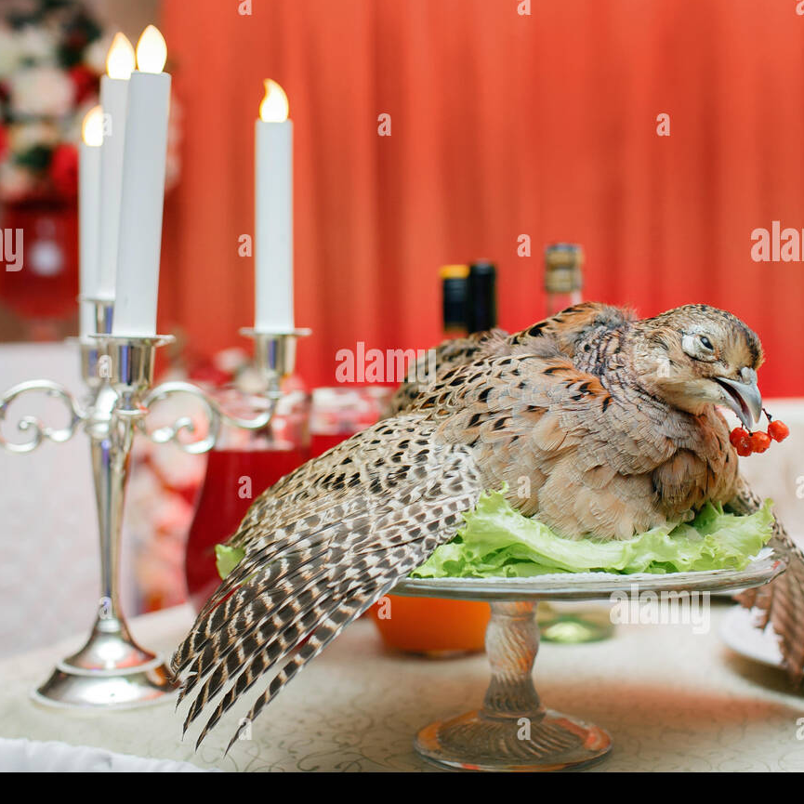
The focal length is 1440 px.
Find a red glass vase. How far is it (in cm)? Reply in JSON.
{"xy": [39, 263], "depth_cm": 182.7}
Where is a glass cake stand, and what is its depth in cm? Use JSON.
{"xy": [517, 656], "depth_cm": 98.7}
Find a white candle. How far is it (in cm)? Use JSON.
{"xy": [142, 191], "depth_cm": 99.0}
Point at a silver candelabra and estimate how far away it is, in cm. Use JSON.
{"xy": [111, 467], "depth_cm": 111.3}
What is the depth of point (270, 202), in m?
1.078
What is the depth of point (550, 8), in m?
2.018
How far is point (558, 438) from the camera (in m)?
0.908
